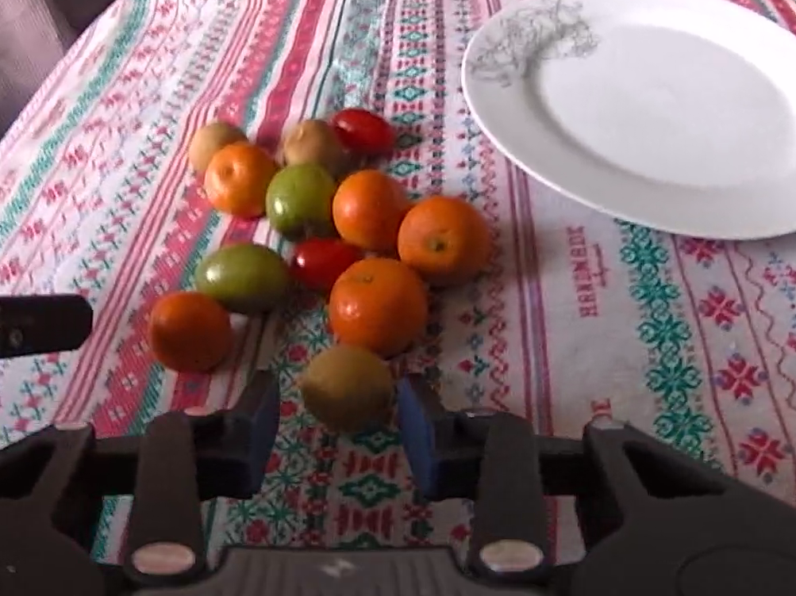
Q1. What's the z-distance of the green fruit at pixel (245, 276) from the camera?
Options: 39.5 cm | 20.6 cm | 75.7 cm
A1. 20.6 cm

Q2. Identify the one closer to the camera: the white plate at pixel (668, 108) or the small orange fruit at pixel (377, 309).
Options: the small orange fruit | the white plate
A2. the small orange fruit

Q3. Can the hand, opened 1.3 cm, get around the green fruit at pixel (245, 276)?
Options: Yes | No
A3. No

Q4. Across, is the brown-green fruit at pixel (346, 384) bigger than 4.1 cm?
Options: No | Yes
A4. No

